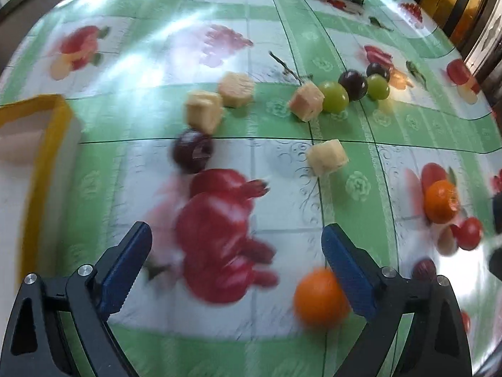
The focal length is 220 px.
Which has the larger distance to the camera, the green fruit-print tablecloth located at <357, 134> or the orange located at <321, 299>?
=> The green fruit-print tablecloth.
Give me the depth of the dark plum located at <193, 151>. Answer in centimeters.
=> 13.4 cm.
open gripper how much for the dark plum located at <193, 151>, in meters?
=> 0.026 m.
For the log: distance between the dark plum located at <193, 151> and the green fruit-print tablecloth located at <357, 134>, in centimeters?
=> 13.8 cm.
